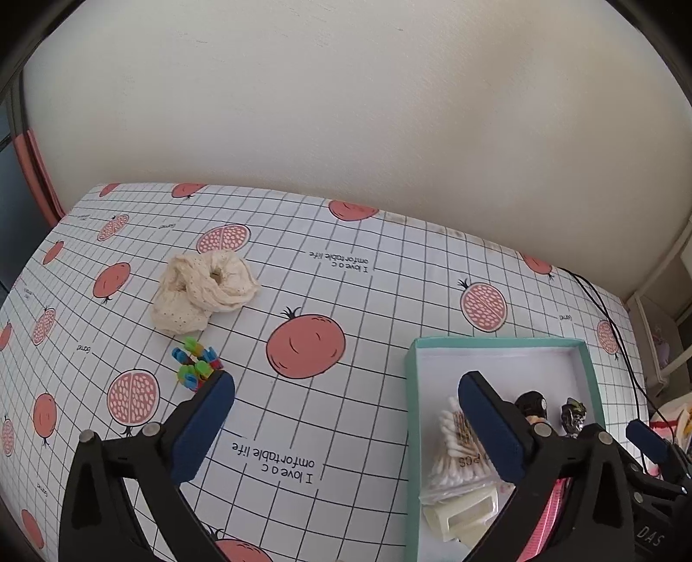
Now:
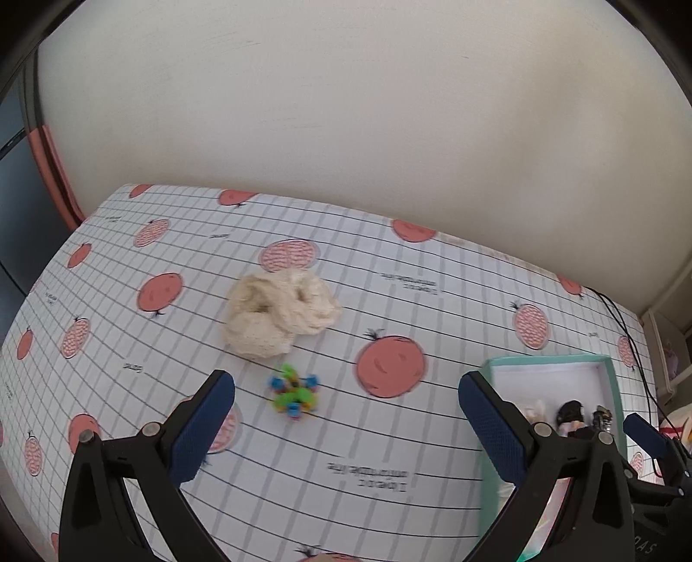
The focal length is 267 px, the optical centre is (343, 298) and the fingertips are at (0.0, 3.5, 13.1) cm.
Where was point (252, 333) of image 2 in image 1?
[168, 310]
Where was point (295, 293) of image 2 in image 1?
[210, 271]
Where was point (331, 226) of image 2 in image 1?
[267, 210]
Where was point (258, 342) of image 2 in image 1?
[173, 318]
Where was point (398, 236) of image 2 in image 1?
[334, 216]
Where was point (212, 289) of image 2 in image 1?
[152, 275]
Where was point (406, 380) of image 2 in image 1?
[321, 361]
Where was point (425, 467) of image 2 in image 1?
[336, 458]
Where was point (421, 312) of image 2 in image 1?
[348, 290]
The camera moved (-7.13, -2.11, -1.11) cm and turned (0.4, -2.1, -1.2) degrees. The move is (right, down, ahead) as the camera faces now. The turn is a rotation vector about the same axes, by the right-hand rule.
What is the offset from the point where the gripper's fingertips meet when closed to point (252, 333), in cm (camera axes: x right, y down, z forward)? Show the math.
In image 1: (168, 310)
Lens distortion: too large to triangulate
Estimated depth ≈ 21.7 cm
Right of the camera ≈ -7.8 cm
Down from the camera ≈ 3.0 cm
Offset = (right, down, depth) - fingertips = (-7.8, 3.0, 21.7) - (0.0, 3.5, 13.1) = (-7.8, -0.5, 8.6) cm
Between the fingers? no
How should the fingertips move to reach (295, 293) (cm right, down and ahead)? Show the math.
In image 1: (210, 271)
Lens distortion: too large to triangulate
Estimated depth ≈ 23.2 cm
Right of the camera = (x - centre x) · depth / focal length = (295 - 343) · 23.2 / 267 = -4.2 cm
Down from the camera = (y - centre y) · depth / focal length = (293 - 298) · 23.2 / 267 = -0.4 cm
Offset = (right, down, depth) - fingertips = (-4.2, -0.4, 23.2) - (0.0, 3.5, 13.1) = (-4.2, -3.9, 10.1) cm
Between the fingers? no
